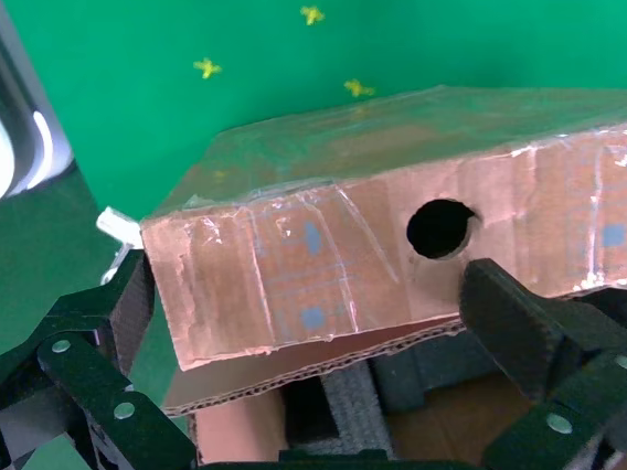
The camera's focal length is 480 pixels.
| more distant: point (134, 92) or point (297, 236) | Point (134, 92). |
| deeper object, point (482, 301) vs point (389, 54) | Point (389, 54). |
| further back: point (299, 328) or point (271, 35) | Point (271, 35). |
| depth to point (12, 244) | 106 cm. |
